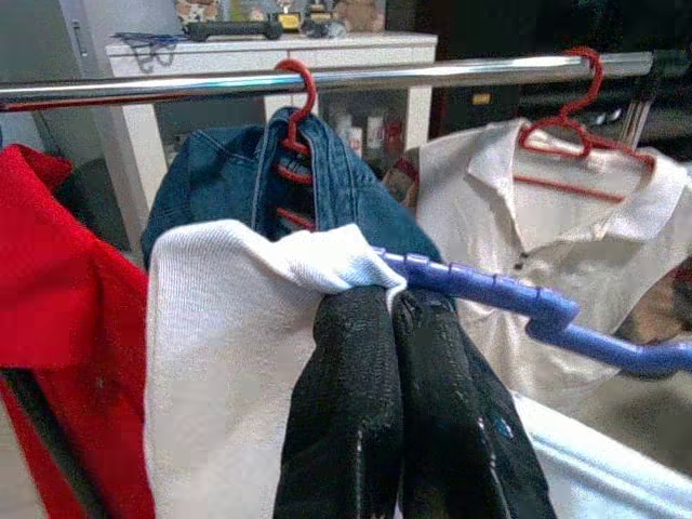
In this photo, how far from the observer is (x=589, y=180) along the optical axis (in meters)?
0.504

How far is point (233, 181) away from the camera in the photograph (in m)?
0.419

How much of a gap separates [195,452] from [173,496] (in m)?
0.015

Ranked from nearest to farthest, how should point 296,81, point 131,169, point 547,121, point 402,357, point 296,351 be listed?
1. point 402,357
2. point 296,351
3. point 296,81
4. point 547,121
5. point 131,169

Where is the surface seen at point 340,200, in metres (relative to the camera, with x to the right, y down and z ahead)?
(-0.009, -0.048, 0.362)

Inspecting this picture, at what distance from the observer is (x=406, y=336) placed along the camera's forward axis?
0.074m

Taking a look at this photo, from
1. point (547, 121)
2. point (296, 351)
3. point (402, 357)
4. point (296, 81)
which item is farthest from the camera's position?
point (547, 121)

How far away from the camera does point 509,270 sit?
578mm

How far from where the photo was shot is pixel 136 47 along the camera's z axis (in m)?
0.860

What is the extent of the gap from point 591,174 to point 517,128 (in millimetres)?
101

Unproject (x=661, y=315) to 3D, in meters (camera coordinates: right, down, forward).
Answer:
(0.374, 0.067, 0.526)

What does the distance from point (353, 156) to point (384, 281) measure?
300 mm

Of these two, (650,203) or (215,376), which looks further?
(650,203)

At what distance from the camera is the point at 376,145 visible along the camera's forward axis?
1.188 meters

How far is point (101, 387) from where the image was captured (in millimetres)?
454

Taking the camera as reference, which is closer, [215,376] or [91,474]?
[215,376]

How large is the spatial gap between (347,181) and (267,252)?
0.920 feet

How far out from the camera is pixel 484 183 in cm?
52.8

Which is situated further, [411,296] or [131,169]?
[131,169]

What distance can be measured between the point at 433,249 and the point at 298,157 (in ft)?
0.492

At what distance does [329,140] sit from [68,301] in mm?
244

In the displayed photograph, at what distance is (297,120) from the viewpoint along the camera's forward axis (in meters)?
0.386

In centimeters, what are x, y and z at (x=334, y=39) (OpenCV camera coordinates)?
(-3.6, -49.2, 97.8)
